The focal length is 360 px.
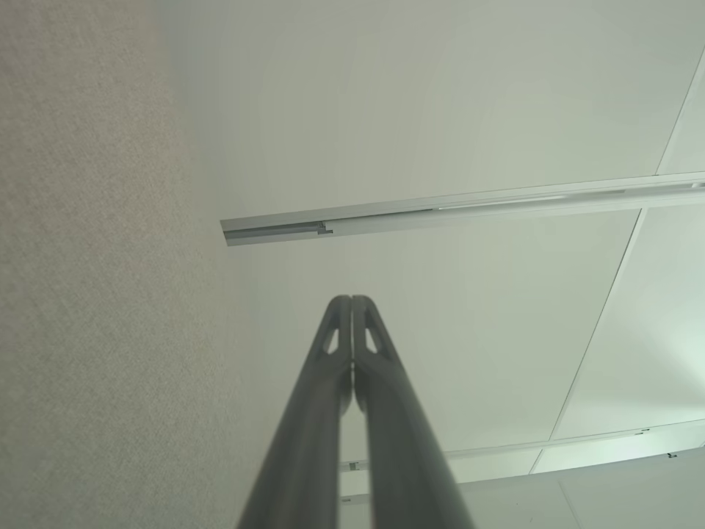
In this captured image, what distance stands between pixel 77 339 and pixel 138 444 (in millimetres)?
89

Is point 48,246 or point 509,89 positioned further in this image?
point 509,89

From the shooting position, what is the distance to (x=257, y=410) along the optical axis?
501 mm

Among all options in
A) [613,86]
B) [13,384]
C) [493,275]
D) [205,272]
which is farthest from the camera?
[493,275]

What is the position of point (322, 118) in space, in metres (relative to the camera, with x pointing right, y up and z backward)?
(-0.057, 0.281, -0.704)

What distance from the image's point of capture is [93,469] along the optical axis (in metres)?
0.19

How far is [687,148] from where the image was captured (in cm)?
73.3

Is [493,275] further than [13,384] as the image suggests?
Yes

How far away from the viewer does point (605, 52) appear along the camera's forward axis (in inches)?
25.92

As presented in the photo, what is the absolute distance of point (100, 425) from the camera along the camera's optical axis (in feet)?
0.66

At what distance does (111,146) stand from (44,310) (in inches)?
4.64

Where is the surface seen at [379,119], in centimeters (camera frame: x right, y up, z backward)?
(5.3, 28.4, -71.3)

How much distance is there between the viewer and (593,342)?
986 mm

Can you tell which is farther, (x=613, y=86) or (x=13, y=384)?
(x=613, y=86)

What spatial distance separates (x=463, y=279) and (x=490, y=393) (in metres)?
0.43

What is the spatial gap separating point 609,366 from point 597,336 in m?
0.14

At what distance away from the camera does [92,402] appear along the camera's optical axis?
19.7 cm

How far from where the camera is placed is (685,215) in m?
0.81

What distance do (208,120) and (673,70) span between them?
2.960 ft

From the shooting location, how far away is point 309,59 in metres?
0.65

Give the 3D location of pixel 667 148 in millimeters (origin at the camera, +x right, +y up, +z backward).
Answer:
(667, 248, -736)

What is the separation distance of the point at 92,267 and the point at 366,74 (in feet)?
2.00

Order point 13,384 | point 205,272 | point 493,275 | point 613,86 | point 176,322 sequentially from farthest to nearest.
point 493,275 → point 613,86 → point 205,272 → point 176,322 → point 13,384
